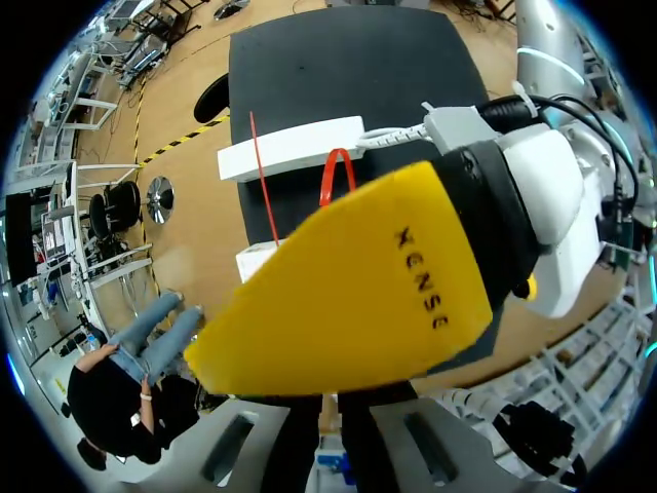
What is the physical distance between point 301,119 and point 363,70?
0.205 meters

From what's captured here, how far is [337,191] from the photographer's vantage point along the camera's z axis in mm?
465

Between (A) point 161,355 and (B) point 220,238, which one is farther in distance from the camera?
(B) point 220,238

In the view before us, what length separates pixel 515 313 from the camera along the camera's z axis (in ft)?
4.183

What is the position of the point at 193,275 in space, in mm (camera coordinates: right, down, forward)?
(-1071, 167, 1418)

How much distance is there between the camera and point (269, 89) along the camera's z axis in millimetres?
406

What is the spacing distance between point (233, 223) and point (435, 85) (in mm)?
1309

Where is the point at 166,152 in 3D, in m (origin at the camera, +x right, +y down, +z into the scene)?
(-1.299, -0.793, 1.188)

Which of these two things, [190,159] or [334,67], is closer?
[334,67]

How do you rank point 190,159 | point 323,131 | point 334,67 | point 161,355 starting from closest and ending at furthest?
point 323,131 → point 334,67 → point 161,355 → point 190,159

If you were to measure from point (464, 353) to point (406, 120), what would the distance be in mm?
687

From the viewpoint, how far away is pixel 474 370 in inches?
55.78

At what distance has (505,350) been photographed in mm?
1361

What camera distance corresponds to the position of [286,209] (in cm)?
48.2

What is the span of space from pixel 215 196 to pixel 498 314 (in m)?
1.600

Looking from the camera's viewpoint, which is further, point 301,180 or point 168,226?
point 168,226

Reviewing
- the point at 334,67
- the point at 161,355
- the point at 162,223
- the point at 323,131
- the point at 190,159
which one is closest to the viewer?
the point at 323,131

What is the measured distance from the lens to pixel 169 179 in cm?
124.0

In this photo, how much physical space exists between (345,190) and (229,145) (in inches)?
45.11

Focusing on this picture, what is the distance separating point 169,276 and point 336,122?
71.71 inches

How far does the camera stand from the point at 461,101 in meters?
0.380

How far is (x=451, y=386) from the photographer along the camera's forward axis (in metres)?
1.464

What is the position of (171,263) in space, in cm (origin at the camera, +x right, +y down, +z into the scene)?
(-130.7, 7.6, 141.1)
